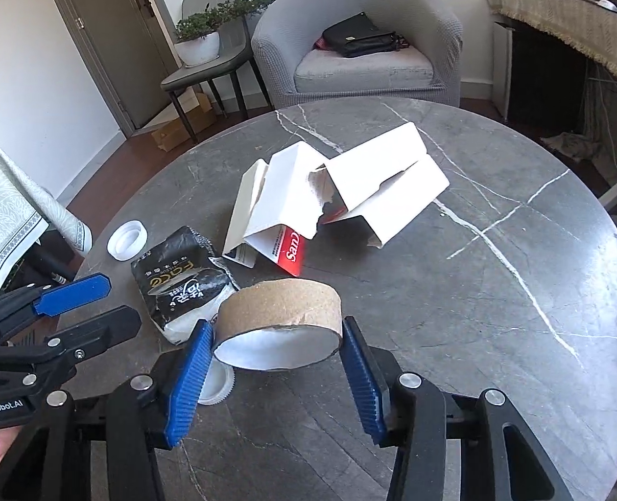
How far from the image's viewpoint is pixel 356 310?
16.3 cm

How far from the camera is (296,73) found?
907 millimetres

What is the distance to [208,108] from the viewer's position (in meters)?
1.591

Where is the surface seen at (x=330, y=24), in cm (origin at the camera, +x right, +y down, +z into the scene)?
(13.1, -102.3, 108.2)

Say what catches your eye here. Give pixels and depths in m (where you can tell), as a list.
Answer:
- small white cap [217, 385]: 0.147 m
- brown cardboard tape ring [281, 322]

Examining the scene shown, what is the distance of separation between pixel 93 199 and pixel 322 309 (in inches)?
75.66

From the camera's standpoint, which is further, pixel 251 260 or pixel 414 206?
pixel 251 260

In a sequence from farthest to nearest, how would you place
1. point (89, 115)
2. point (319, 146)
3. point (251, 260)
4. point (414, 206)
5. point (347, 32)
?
point (89, 115) > point (347, 32) > point (319, 146) > point (251, 260) > point (414, 206)

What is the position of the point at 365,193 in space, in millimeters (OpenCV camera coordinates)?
(34, -33, 171)

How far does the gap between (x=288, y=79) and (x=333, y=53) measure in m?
0.288

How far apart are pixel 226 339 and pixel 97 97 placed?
247.8cm

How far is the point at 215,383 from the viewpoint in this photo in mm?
147

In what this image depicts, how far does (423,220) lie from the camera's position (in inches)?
7.63

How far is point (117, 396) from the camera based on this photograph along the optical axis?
6.1 cm

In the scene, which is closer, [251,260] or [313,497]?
[313,497]

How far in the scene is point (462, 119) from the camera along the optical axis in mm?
269

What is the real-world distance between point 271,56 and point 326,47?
397mm

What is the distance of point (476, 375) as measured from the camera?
0.125 metres
